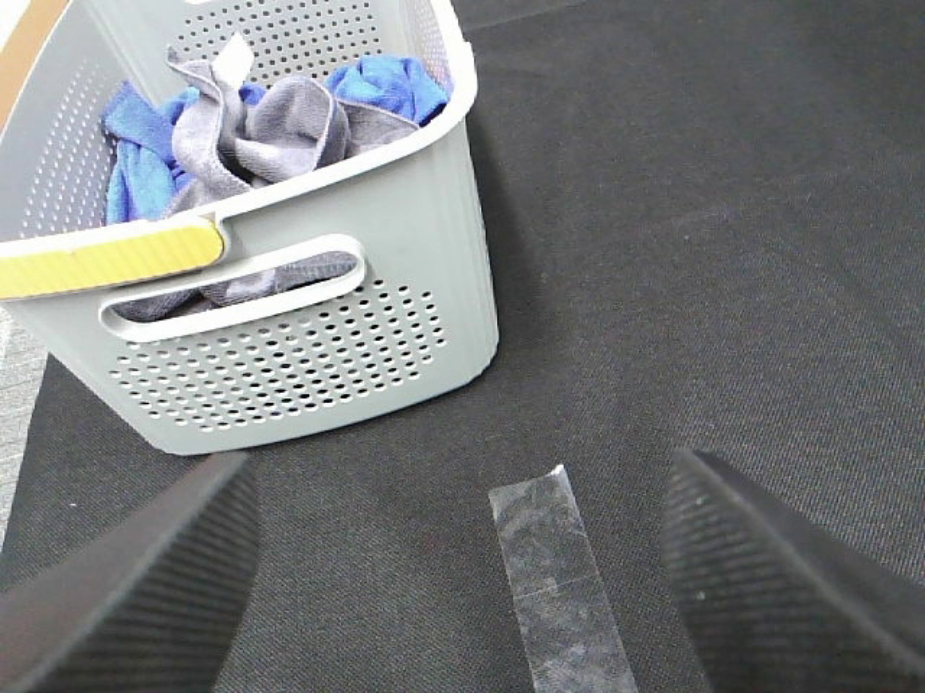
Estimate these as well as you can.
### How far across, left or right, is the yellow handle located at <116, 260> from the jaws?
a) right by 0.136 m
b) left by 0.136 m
b

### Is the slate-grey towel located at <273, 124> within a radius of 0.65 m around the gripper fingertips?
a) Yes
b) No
a

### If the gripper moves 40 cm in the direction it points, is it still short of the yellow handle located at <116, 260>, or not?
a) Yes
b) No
b

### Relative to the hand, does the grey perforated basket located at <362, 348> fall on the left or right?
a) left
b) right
a

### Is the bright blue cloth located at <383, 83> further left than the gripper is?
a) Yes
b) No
a

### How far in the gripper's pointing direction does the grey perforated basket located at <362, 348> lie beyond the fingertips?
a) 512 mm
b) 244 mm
b

